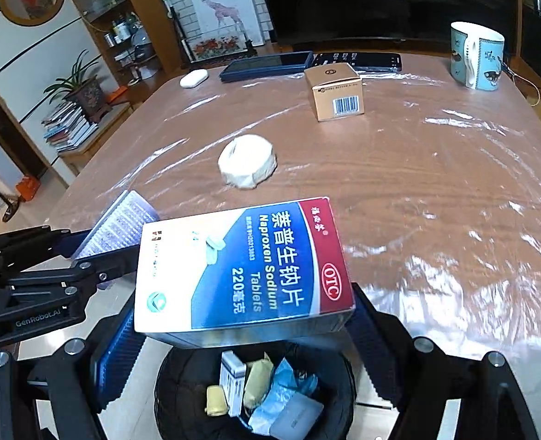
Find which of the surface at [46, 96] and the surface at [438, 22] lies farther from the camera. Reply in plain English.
The more distant is the surface at [46, 96].
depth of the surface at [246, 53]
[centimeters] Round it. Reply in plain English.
Approximately 135 centimeters.
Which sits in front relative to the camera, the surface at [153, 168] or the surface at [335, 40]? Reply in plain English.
The surface at [153, 168] is nearer.
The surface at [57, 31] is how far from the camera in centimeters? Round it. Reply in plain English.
It's about 116 centimeters away.
